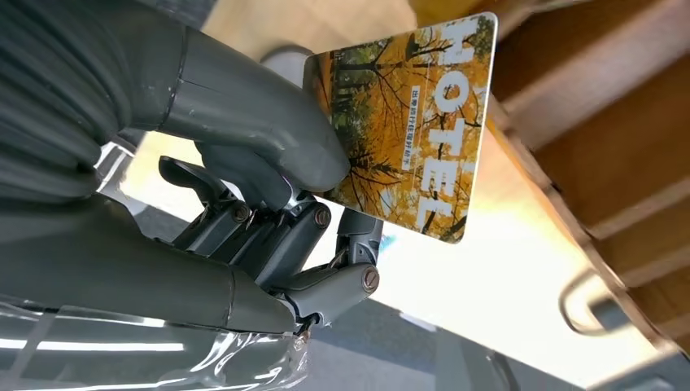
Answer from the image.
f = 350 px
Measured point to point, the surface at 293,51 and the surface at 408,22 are 0.060 m apart.
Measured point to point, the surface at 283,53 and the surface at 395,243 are 0.145 m apart.
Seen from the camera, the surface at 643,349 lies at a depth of 0.406 m.
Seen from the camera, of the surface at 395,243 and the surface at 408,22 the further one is the surface at 395,243.
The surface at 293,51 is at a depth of 0.178 m.
